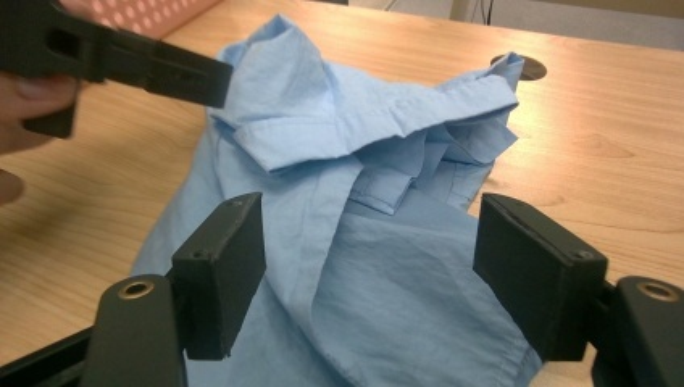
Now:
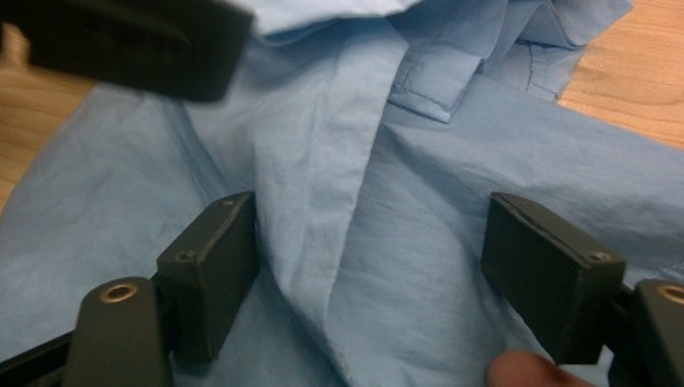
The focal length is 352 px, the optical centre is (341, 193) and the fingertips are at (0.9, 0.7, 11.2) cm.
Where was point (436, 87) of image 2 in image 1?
[385, 193]
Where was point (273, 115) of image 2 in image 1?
[280, 211]
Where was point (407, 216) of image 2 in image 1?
[362, 269]
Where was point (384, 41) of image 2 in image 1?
[347, 166]
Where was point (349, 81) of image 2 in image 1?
[325, 190]
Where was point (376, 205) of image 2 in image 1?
[343, 261]
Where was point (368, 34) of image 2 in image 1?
[338, 162]
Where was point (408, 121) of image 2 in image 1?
[368, 214]
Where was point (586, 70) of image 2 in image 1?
[495, 181]
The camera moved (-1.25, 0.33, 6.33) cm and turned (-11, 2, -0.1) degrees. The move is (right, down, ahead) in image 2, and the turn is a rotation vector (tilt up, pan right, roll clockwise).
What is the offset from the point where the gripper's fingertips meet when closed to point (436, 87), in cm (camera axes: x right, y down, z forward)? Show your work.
Same point in image 1: (385, 193)
Lens distortion: small
Corrected for the turn = (385, 193) rotated by (11, -2, 0.1) degrees = (373, 125)
Parallax in x = 373 − 436 = -63 px
Pixels from centre = 373 − 341 = 32 px
Depth = (focal length × move right − pixels from centre × move ahead) / parallax = (352 × (-1.25) − 32 × 6.33) / (-63) = (-440 − 202.56) / (-63) = -642.56 / (-63) = 10.2 cm
Right of the camera = (x − centre x) × depth / focal length = (436 − 341) × 10.2 / 352 = 2.8 cm
Down from the camera = (y − centre y) × depth / focal length = (87 − 193) × 10.2 / 352 = -3.1 cm
From the fingertips = (right, down, depth) − fingertips = (2.8, -3.1, 10.2) − (0.9, 0.7, 11.2) = (1.9, -3.8, -1.0) cm
Between the fingers? no
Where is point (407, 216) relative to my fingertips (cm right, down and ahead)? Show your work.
Same point in image 1: (362, 269)
Lens distortion: small
Corrected for the turn = (362, 269) rotated by (11, -2, 0.1) degrees = (349, 200)
Parallax in x = 349 − 407 = -58 px
Pixels from centre = 349 − 341 = 8 px
Depth = (focal length × move right − pixels from centre × move ahead) / parallax = (352 × (-1.25) − 8 × 6.33) / (-58) = (-440 − 50.64) / (-58) = -490.64 / (-58) = 8.5 cm
Right of the camera = (x − centre x) × depth / focal length = (407 − 341) × 8.5 / 352 = 1.6 cm
Down from the camera = (y − centre y) × depth / focal length = (216 − 193) × 8.5 / 352 = 0.6 cm
From the fingertips = (right, down, depth) − fingertips = (1.6, 0.6, 8.5) − (0.9, 0.7, 11.2) = (0.7, -0.1, -2.7) cm
Between the fingers? maybe
